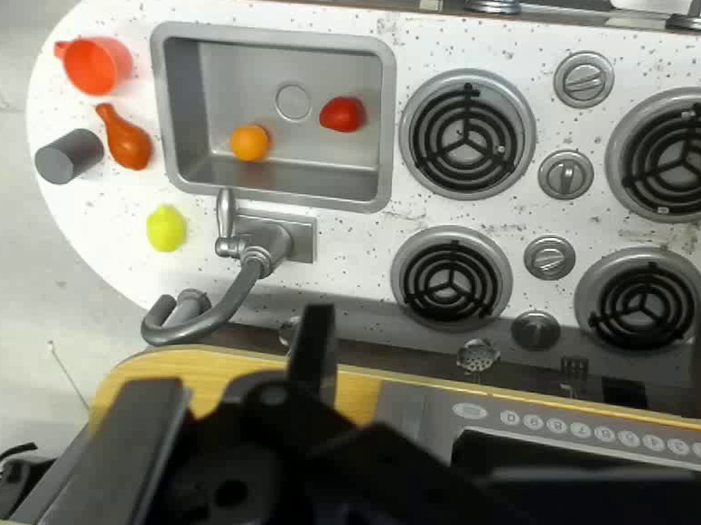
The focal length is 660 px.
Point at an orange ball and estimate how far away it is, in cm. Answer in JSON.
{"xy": [247, 139], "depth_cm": 72.6}
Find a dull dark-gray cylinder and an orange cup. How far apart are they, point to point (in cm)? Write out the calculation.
Dull dark-gray cylinder: pixel (70, 154), depth ~ 67.8 cm
Orange cup: pixel (95, 58), depth ~ 64.4 cm
Gap in the image plane ~ 9.8 cm
Depth gap = 67.8 - 64.4 = 3.4 cm
Distance = sqrt(gap in the image plane**2 + depth gap**2) = sqrt(9.8**2 + 3.4**2) = 10.4 cm
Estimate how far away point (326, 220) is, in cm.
73.0
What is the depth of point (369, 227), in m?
0.724
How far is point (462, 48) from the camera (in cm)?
61.0
